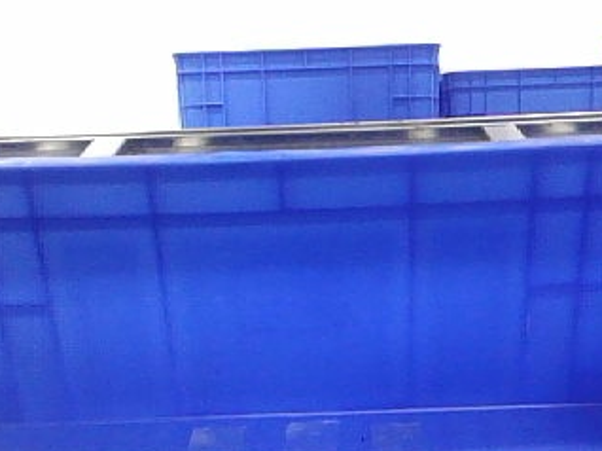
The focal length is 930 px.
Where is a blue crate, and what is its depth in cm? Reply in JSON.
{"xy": [379, 80], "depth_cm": 152.7}
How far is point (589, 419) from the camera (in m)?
0.538
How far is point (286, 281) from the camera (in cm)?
51.6
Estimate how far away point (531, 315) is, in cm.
52.6
